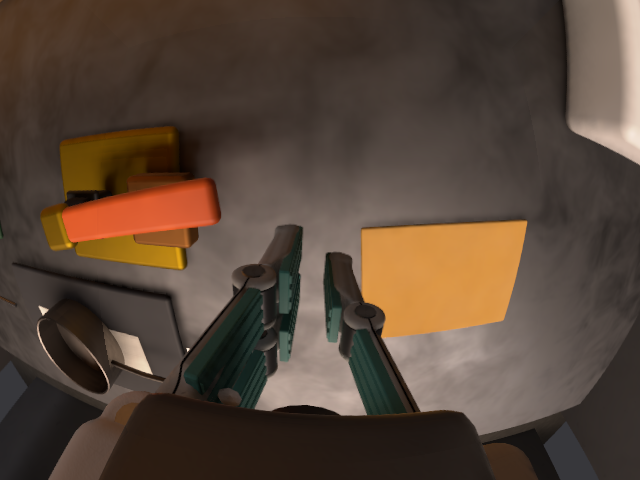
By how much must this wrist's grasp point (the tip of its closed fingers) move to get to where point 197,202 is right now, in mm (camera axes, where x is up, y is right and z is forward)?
(37, -50, -14)

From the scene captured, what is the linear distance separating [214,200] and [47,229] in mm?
125

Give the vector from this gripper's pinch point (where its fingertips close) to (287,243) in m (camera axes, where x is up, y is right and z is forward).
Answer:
(0.019, -0.009, -0.017)

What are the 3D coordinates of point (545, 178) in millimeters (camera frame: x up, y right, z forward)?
(50, 182, 176)

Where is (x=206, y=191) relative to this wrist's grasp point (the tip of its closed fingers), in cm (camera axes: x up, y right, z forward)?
(4.1, -4.5, -1.6)

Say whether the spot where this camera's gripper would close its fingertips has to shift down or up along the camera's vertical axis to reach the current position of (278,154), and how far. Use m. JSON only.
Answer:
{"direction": "up", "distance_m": 0.075}

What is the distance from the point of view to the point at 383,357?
0.251 ft

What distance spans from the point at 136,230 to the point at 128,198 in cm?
1.7

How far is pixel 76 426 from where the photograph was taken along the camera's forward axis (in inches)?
53.12

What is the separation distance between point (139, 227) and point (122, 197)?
0.059ft

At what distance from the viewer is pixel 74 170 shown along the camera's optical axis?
169 mm

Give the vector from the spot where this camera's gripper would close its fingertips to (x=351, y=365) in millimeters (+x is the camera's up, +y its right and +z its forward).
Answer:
(-23, 15, -41)

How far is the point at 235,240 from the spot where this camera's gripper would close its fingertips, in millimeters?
91

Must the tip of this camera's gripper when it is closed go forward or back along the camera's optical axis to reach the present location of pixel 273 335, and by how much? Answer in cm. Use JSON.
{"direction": "back", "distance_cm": 3.1}

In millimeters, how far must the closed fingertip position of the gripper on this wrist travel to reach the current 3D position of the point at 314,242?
70

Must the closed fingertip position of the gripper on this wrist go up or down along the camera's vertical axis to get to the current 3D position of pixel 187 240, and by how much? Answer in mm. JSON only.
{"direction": "up", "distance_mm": 20}

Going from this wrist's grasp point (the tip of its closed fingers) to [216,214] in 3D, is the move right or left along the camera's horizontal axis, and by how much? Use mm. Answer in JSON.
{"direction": "left", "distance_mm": 42}

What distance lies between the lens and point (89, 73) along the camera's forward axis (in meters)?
0.147

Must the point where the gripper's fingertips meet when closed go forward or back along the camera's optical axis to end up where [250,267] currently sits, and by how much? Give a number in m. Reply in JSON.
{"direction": "back", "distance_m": 0.039}

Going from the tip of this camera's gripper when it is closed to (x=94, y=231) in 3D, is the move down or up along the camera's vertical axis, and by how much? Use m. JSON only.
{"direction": "up", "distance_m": 0.025}
